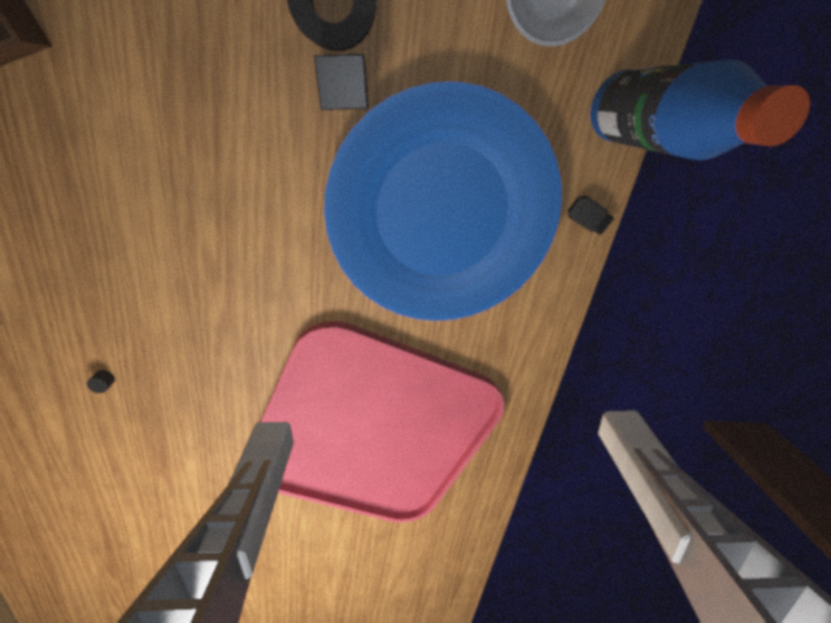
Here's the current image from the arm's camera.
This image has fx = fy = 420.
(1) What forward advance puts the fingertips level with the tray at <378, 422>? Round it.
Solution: 12 inches.
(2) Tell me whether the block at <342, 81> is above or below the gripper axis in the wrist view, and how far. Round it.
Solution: Up: 4 inches.
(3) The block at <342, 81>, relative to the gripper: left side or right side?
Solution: Left.
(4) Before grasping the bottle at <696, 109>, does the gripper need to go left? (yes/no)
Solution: No.
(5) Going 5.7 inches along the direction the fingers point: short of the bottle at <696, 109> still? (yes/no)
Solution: Yes.
